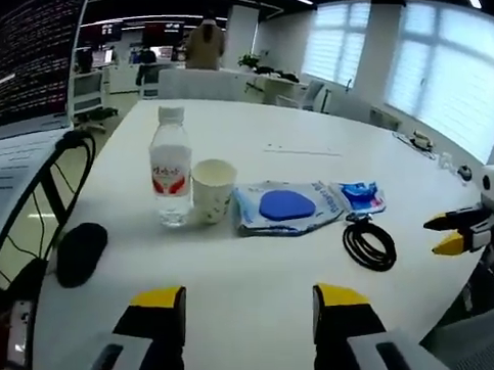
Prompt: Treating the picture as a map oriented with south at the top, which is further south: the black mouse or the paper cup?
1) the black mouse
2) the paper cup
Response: 2

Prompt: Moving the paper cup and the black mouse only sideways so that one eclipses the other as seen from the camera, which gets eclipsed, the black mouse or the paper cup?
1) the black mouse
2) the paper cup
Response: 2

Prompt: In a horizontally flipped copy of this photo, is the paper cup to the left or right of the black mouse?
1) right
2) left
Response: 2

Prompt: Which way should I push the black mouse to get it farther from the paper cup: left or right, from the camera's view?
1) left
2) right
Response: 1

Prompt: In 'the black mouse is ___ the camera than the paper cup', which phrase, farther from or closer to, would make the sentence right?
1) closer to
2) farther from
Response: 1

